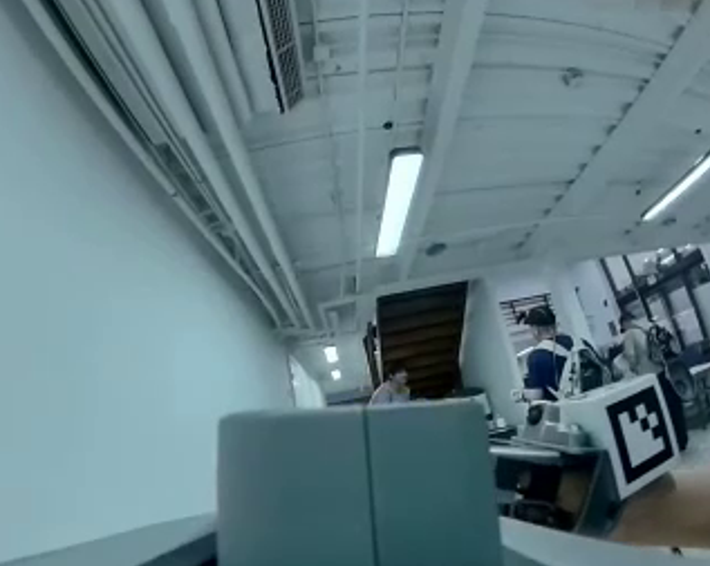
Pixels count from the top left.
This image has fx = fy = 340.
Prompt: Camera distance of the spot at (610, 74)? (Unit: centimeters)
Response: Approx. 187.1 cm

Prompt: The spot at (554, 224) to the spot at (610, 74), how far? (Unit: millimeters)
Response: Approx. 1914 mm

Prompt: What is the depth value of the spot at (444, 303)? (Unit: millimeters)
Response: Approx. 4035 mm

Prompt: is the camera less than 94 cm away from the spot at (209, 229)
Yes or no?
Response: No

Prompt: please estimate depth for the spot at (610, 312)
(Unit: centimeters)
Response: Approx. 413.6 cm

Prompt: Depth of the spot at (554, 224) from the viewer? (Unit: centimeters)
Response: Approx. 354.6 cm

